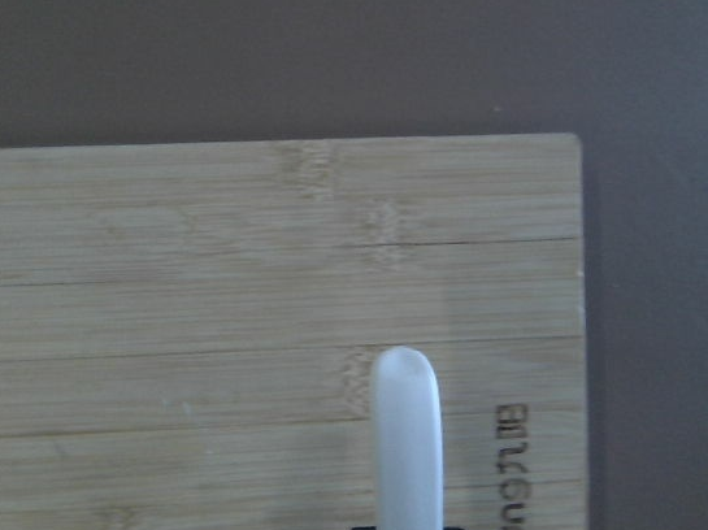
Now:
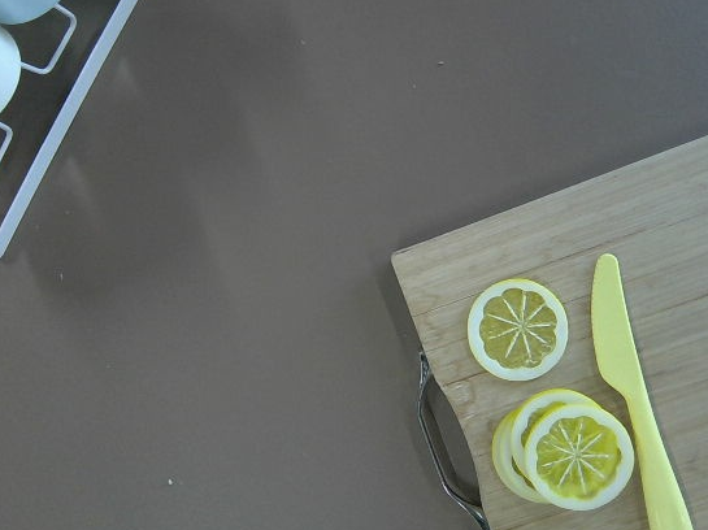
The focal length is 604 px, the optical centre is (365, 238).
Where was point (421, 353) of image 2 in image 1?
out of view
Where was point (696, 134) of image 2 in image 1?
[169, 141]
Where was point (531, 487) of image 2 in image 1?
out of view
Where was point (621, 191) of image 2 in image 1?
out of view
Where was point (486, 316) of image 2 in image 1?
out of view
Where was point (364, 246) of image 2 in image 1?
out of view
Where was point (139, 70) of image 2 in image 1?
out of view
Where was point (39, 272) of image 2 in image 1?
out of view
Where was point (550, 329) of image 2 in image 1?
out of view
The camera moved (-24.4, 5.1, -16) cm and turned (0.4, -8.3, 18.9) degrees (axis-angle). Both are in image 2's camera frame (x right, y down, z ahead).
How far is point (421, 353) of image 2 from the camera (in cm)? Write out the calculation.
Same point in image 1: out of view, so can't triangulate
Depth ≈ 37.6 cm
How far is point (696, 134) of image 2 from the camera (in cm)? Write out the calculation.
Same point in image 1: (169, 141)
Lens distortion: small
Corrected for the turn = (169, 141) rotated by (-0.4, 8.3, -18.9) degrees = (242, 201)
Parallax in x = 242 - 696 = -454 px
Pixels from centre = 242 - 365 = -123 px
Depth = (focal length · move right - pixels from centre · move ahead) / parallax = (604 · (-24.4) - (-123) · (-16)) / (-454) = (-14737.6 - 1968) / (-454) = -16705.6 / (-454) = 36.8 cm
